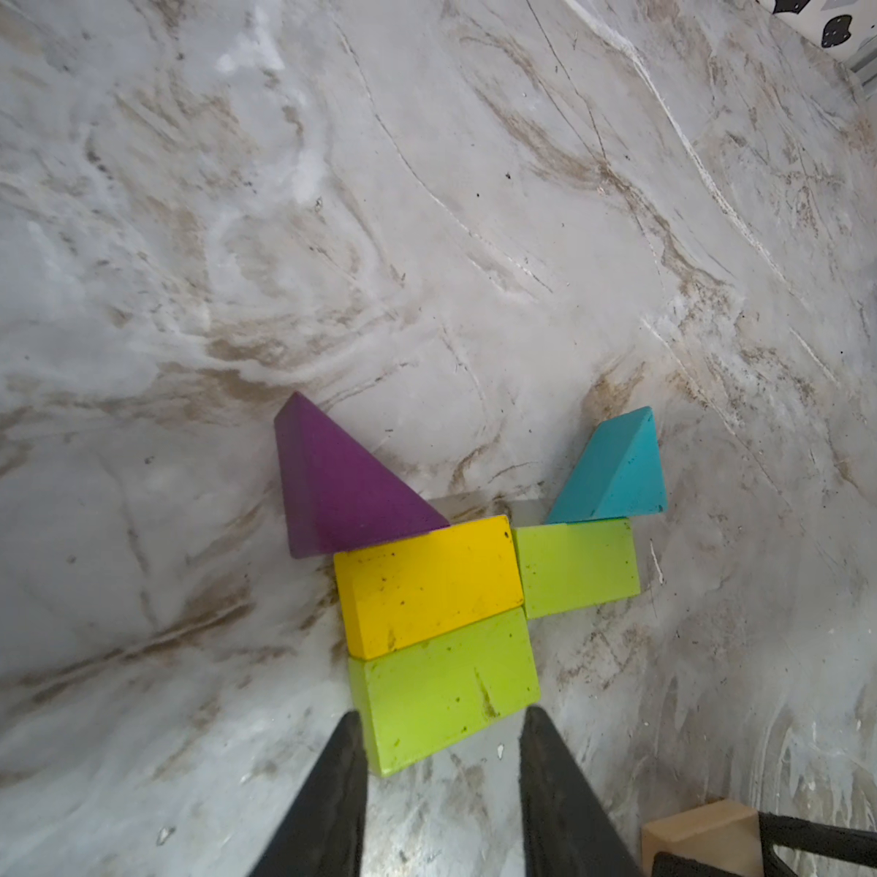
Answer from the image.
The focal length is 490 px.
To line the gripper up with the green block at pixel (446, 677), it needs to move 0.1 cm right.
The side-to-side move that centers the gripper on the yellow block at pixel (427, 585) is 0.5 cm left.
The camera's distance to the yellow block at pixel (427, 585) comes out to 15.4 cm.
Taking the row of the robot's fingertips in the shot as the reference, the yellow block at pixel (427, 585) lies above it.
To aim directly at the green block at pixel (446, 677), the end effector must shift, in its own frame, down.
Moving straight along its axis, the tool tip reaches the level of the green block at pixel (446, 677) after 4.4 cm.
